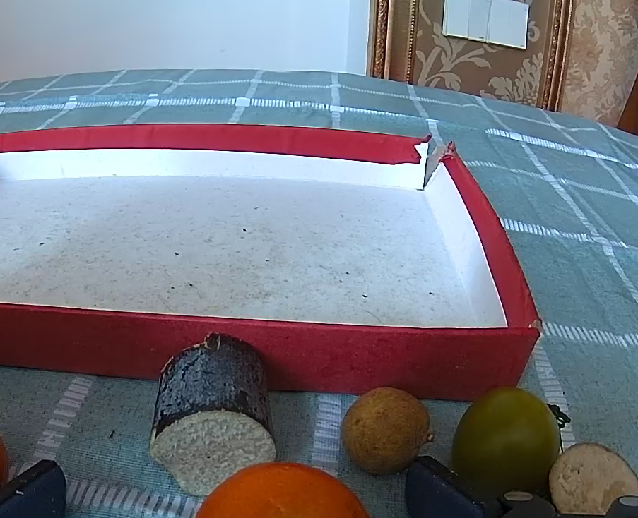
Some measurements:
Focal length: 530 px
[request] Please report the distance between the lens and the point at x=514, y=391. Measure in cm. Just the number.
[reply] 14.9
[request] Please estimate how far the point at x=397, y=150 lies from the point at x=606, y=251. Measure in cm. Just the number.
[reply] 15.0
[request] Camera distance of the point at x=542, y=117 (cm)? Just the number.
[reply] 59.5
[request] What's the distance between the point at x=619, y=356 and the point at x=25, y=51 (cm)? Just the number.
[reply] 91.4
